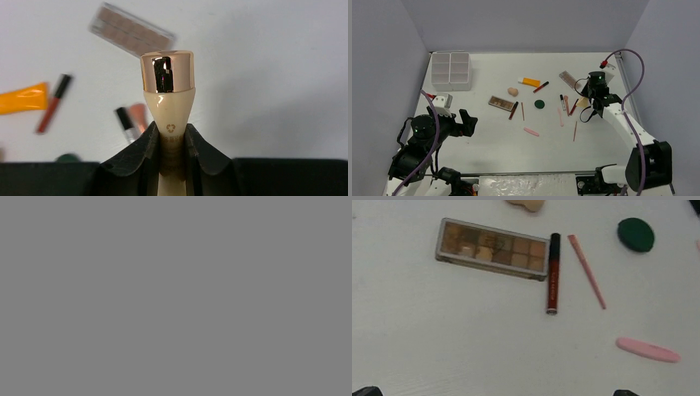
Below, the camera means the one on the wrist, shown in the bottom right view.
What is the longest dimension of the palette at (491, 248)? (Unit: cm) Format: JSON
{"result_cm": 12.7}
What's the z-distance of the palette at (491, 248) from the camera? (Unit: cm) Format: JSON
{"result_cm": 44.6}
